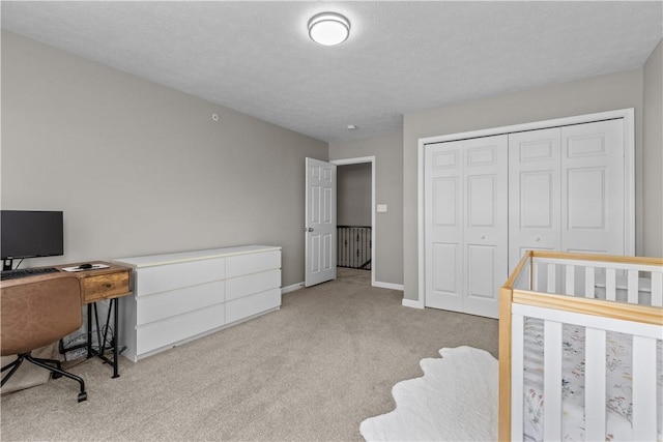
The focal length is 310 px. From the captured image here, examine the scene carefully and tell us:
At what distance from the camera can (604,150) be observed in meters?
2.77

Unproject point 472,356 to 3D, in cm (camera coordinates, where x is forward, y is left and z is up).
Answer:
(242, -111, -107)

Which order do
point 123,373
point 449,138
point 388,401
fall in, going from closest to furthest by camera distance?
point 388,401
point 123,373
point 449,138

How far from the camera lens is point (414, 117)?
3.76 meters

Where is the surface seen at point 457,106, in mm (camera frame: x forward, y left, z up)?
(3479, -1421, 1298)

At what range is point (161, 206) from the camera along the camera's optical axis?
9.81 ft

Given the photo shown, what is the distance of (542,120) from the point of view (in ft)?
9.90

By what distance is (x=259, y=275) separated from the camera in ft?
11.1

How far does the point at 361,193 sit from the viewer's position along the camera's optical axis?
23.9 ft

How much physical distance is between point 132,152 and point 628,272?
3.90 m

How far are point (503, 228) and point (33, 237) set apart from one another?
4.02 m

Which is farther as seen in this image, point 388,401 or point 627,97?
point 627,97

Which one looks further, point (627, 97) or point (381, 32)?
point (627, 97)

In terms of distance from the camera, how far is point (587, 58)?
246cm

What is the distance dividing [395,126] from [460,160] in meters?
1.22

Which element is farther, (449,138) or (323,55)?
(449,138)

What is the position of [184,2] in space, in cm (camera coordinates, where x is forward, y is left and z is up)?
(182, 86, 129)

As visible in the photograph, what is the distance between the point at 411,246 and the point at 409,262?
0.65 feet

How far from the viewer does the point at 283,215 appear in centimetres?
446

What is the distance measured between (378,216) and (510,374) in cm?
384

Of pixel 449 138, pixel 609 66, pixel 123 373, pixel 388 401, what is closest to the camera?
pixel 388 401

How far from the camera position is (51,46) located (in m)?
2.29

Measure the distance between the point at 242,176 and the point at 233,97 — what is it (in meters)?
0.93
